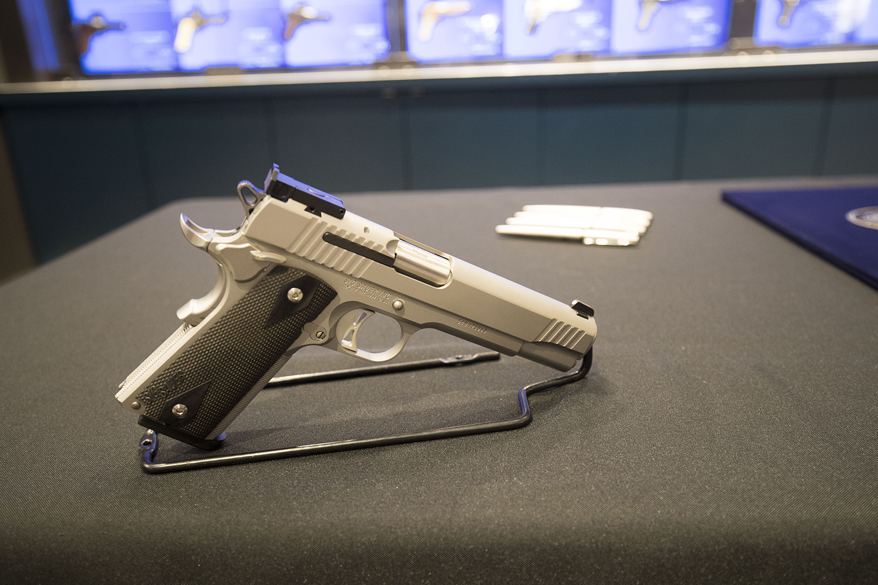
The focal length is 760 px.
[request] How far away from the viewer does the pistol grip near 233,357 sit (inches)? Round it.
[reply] The estimated depth of the pistol grip near 233,357 from the camera is 14 inches.
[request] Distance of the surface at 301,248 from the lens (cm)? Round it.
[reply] The surface at 301,248 lies at roughly 36 centimetres from the camera.
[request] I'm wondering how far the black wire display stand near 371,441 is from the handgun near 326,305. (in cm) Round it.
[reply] distance from the handgun near 326,305 to the black wire display stand near 371,441 is roughly 7 centimetres
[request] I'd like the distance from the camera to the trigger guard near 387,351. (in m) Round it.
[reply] Looking through the camera, the trigger guard near 387,351 is about 0.40 metres away.
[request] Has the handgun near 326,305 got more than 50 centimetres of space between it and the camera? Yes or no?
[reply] no
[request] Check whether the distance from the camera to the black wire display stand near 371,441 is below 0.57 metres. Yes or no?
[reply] yes
